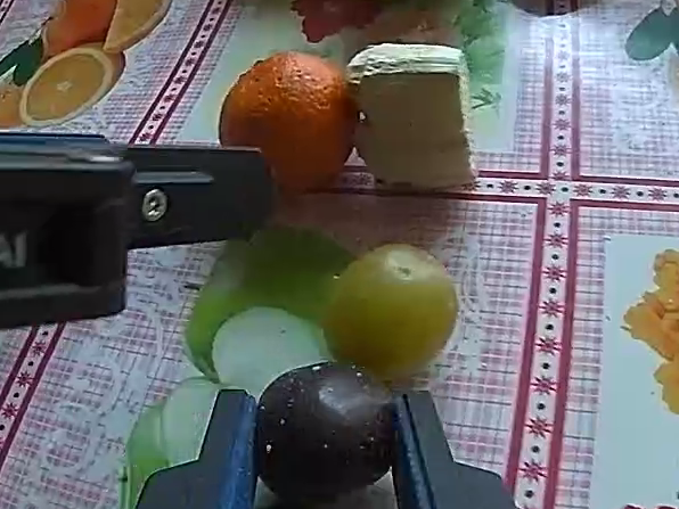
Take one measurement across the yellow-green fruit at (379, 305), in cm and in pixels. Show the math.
Actual span ≈ 2.6 cm
Opposite edges: (331, 282), (448, 339)
Span in the image = √((448 − 331)² + (339 − 282)²) = 130 px
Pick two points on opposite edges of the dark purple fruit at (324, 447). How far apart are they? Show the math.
Actual span ≈ 2.5 cm
Opposite edges: (323, 502), (327, 361)
Span in the image = √((327 − 323)² + (502 − 361)²) = 141 px
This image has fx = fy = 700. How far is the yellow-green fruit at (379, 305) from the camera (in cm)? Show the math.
Distance = focal length × actual span / span in the image = 700 × 2.6 / 130 = 14.0 cm
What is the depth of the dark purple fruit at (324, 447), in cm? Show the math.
Distance = focal length × actual span / span in the image = 700 × 2.5 / 141 = 12.4 cm
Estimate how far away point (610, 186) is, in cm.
16.3
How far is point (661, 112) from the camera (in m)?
0.173
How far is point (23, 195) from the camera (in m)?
0.072
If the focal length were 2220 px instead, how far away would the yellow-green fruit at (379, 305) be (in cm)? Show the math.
Distance = focal length × actual span / span in the image = 2220 × 2.6 / 130 = 44.4 cm
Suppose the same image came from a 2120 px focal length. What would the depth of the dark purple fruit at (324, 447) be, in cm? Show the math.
Distance = focal length × actual span / span in the image = 2120 × 2.5 / 141 = 37.6 cm
